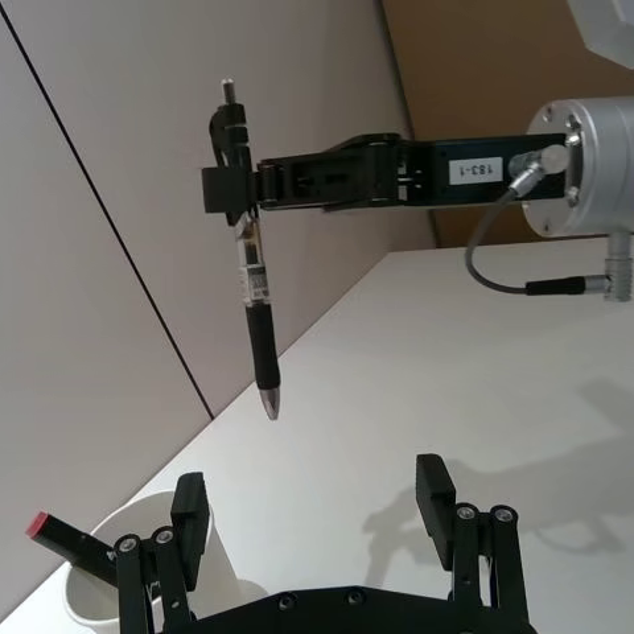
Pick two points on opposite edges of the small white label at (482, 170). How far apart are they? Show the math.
Physical size ≈ 2.1 cm
Edge pixels: (450, 172), (503, 169)
Apparent size = √((503 − 450)² + (172 − 169)²) = 53 px
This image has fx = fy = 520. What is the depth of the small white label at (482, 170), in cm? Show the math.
Depth = focal length × physical size ÷ apparent size = 520 × 2.1 ÷ 53 = 20.6 cm
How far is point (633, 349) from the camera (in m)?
0.471
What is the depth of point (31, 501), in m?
0.447
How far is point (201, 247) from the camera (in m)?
0.578
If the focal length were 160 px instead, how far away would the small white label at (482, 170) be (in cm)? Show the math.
Depth = focal length × physical size ÷ apparent size = 160 × 2.1 ÷ 53 = 6.3 cm
